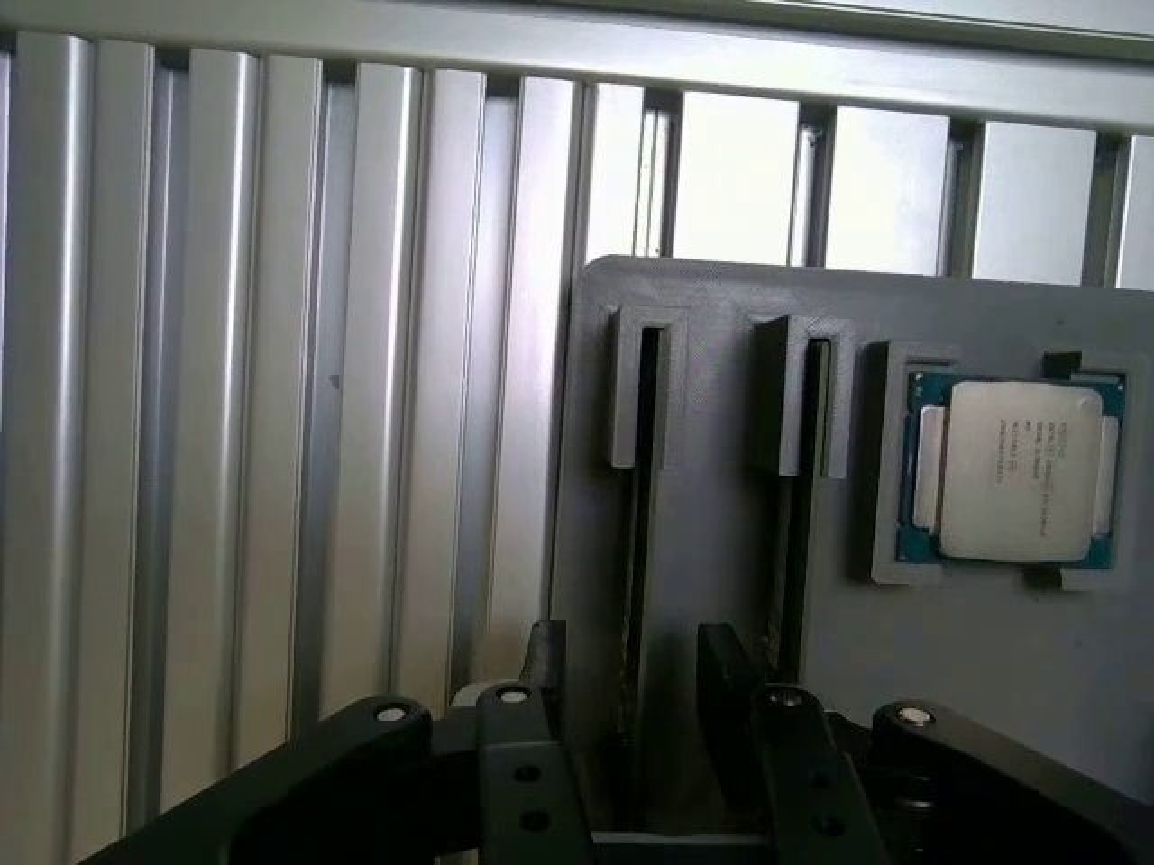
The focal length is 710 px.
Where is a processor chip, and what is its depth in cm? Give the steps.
Location: (1007, 482)
Edges: (906, 465), (1113, 476)
Apparent size = √((1113 - 906)² + (476 - 465)²) = 207 px
True size ≈ 5.1 cm
Distance = focal length · true size / apparent size = 710 · 5.1 / 207 = 17.5 cm
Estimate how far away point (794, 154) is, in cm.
18.2
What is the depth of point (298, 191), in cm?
17.7
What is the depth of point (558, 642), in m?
0.141
